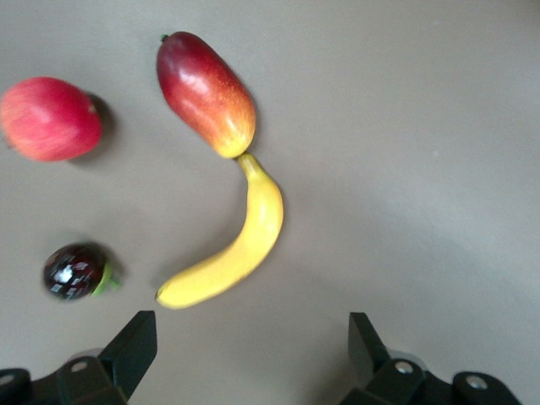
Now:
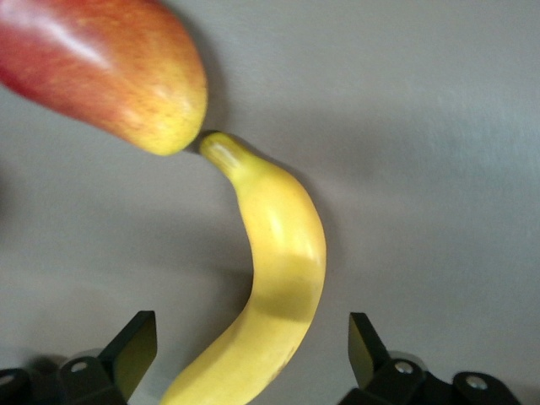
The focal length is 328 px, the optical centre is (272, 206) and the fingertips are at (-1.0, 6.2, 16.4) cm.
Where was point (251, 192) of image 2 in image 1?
[256, 187]
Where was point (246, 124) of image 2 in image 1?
[263, 155]
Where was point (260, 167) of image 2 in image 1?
[263, 177]
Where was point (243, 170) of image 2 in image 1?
[255, 175]
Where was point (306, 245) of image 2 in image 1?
[272, 223]
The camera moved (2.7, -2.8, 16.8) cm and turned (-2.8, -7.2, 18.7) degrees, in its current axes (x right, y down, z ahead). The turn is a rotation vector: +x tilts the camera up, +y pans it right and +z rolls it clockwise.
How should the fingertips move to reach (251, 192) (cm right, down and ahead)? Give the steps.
Match in image 1: (256, 187)
Lens distortion: small
Without the rotation = (256, 187) rotated by (2.8, 7.2, -18.7) degrees = (289, 171)
Disparity in x = 289 - 251 = 38 px
Pixels from centre = 289 - 272 = 17 px
Depth = (focal length * move right - pixels from centre * move ahead) / disparity = (328 * 2.7 - 17 * 16.8) / 38 = (885.6 - 285.6) / 38 = 600 / 38 = 15.8 cm
Right of the camera = (x - centre x) * depth / focal length = (251 - 272) * 15.8 / 328 = -1.0 cm
Down from the camera = (y - centre y) * depth / focal length = (192 - 206) * 15.8 / 328 = -0.7 cm
From the fingertips = (right, down, depth) - fingertips = (-1.0, -0.7, 15.8) - (-1.0, 6.2, 16.4) = (0.0, -6.9, -0.6) cm
Between the fingers? no
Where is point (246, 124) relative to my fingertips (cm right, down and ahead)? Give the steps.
Match in image 1: (263, 155)
Lens distortion: small
Without the rotation = (263, 155) rotated by (2.8, 7.2, -18.7) degrees = (285, 138)
Disparity in x = 285 - 246 = 39 px
Pixels from centre = 285 - 272 = 13 px
Depth = (focal length * move right - pixels from centre * move ahead) / disparity = (328 * 2.7 - 13 * 16.8) / 39 = (885.6 - 218.4) / 39 = 667.2 / 39 = 17.1 cm
Right of the camera = (x - centre x) * depth / focal length = (246 - 272) * 17.1 / 328 = -1.4 cm
Down from the camera = (y - centre y) * depth / focal length = (124 - 206) * 17.1 / 328 = -4.3 cm
From the fingertips = (right, down, depth) - fingertips = (-1.4, -4.3, 17.1) - (-1.0, 6.2, 16.4) = (-0.4, -10.5, 0.7) cm
Between the fingers? no
